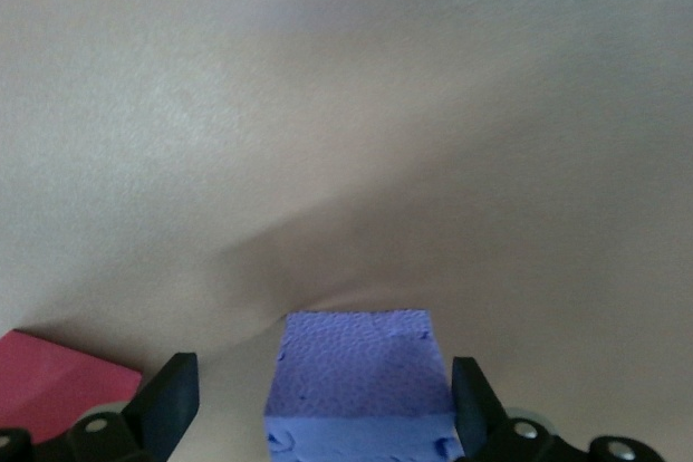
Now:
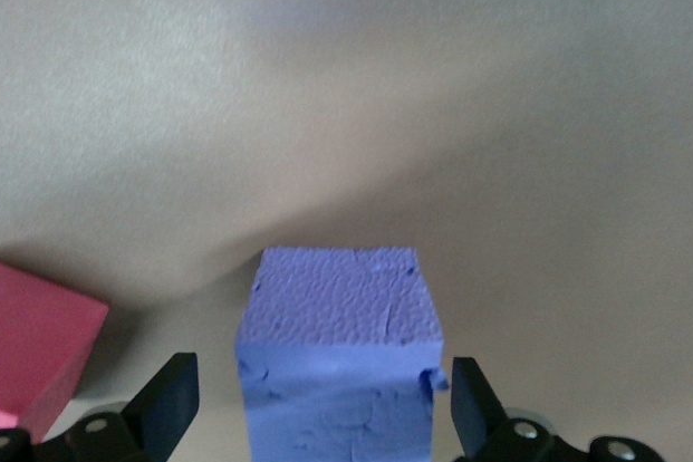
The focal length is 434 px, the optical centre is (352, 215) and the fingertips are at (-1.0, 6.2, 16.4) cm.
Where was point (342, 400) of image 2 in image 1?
out of view
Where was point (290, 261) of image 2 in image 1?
[312, 327]
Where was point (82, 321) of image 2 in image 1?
[117, 392]
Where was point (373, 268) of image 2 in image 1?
[389, 333]
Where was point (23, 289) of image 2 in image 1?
[65, 364]
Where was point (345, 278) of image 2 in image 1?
[364, 344]
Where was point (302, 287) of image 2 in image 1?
[324, 355]
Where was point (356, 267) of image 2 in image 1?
[373, 332]
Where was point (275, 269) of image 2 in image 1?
[298, 336]
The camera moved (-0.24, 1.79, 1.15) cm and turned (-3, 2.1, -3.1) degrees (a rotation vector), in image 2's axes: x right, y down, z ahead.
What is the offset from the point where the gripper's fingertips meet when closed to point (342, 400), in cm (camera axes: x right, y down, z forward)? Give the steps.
Same point in image 1: out of view, so can't triangulate
Depth ≈ 12.9 cm
Right of the camera = (x − centre x) × depth / focal length = (342 − 352) × 12.9 / 434 = -0.3 cm
Down from the camera = (y − centre y) × depth / focal length = (400 − 215) × 12.9 / 434 = 5.5 cm
From the fingertips = (right, down, depth) − fingertips = (-0.3, 5.5, 12.9) − (-1.0, 6.2, 16.4) = (0.7, -0.7, -3.5) cm
Between the fingers? maybe
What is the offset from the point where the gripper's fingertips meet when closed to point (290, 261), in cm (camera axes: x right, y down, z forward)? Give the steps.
Same point in image 1: (312, 327)
Lens distortion: small
Corrected for the turn = (312, 327) rotated by (3, -2.1, 3.1) degrees = (291, 301)
Shift in y = 301 − 261 = 40 px
Pixels from centre = 301 − 215 = 86 px
Depth = (focal length × move down − pixels from centre × move ahead) / shift = (434 × 1.79 − 86 × 1.15) / 40 = (776.86 − 98.9) / 40 = 677.96 / 40 = 16.9 cm
Right of the camera = (x − centre x) × depth / focal length = (290 − 352) × 16.9 / 434 = -2.4 cm
Down from the camera = (y − centre y) × depth / focal length = (261 − 215) × 16.9 / 434 = 1.8 cm
From the fingertips = (right, down, depth) − fingertips = (-2.4, 1.8, 16.9) − (-1.0, 6.2, 16.4) = (-1.4, -4.4, 0.5) cm
Between the fingers? no
